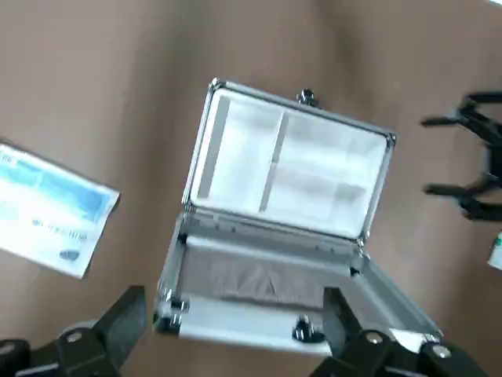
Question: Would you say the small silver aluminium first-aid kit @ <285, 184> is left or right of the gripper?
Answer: Right

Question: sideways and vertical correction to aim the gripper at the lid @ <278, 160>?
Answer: Right by 3.8 centimetres, up by 6.1 centimetres

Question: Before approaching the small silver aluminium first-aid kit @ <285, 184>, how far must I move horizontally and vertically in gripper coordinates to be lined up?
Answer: Right by 4.8 centimetres, up by 2.9 centimetres

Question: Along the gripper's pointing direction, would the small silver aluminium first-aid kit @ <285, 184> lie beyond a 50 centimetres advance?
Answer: Nope

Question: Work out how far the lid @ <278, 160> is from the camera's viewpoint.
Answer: 40.9 centimetres

